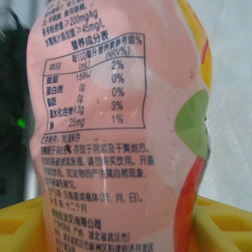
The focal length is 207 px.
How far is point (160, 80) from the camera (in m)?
0.062
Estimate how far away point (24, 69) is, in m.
0.199
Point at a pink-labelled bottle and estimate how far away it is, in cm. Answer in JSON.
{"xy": [105, 132], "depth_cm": 5.8}
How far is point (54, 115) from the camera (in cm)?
6.5
